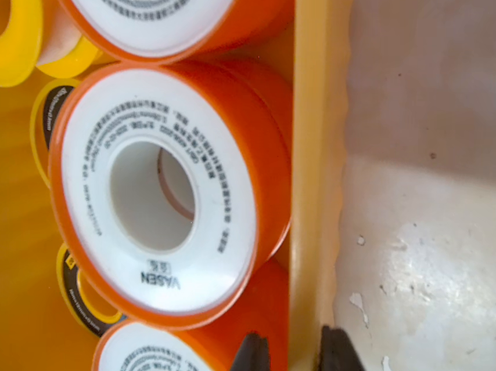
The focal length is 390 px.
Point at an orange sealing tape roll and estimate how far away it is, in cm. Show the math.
Location: (169, 145)
Endpoints: (170, 66), (170, 329)
Size in pixels = 329 - 66 = 263 px
Physical size ≈ 7.2 cm
Distance = focal length * physical size / size in pixels = 390 * 7.2 / 263 = 10.7 cm
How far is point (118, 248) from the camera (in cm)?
12.0
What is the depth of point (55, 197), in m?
0.126
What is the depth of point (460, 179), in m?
0.126
